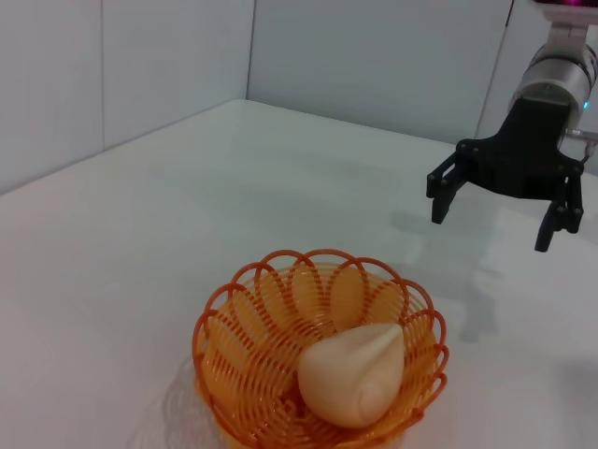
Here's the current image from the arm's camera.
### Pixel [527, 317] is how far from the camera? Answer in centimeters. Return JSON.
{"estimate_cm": 46.7}

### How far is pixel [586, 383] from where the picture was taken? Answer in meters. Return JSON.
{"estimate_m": 0.401}

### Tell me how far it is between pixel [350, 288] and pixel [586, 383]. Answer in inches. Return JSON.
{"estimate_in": 6.9}

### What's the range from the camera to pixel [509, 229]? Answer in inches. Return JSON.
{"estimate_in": 24.6}

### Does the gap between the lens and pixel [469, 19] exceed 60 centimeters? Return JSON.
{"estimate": true}

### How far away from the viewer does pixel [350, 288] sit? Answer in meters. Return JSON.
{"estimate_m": 0.402}

